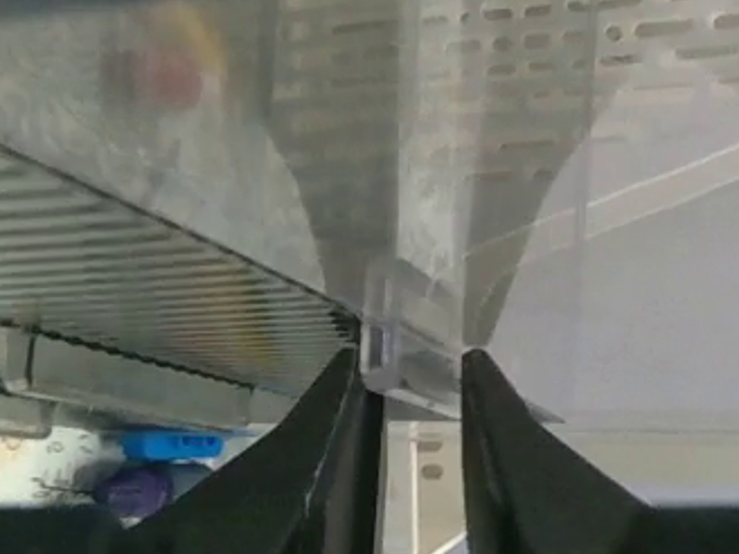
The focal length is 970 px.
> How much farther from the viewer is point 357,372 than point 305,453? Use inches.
1.3 inches
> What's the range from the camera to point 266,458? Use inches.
3.9 inches
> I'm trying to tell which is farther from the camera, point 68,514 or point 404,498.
Point 404,498
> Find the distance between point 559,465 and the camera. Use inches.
3.8 inches
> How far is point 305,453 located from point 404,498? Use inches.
10.6 inches
